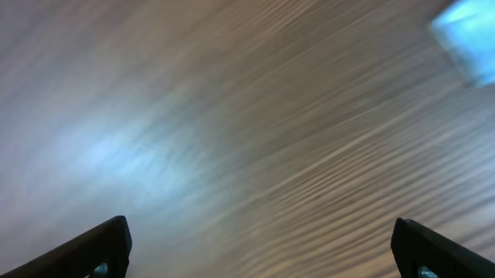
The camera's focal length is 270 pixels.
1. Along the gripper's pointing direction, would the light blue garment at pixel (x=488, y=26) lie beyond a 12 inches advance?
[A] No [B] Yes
A
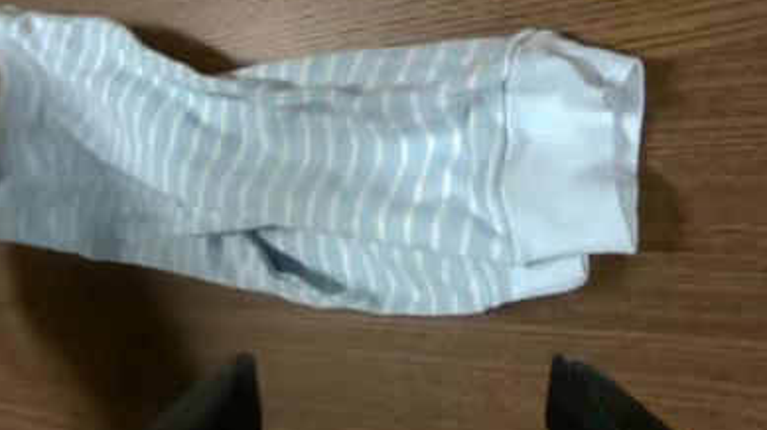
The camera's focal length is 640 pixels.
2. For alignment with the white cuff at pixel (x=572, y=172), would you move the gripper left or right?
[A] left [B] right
B
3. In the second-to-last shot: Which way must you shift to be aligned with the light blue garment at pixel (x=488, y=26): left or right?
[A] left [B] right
B
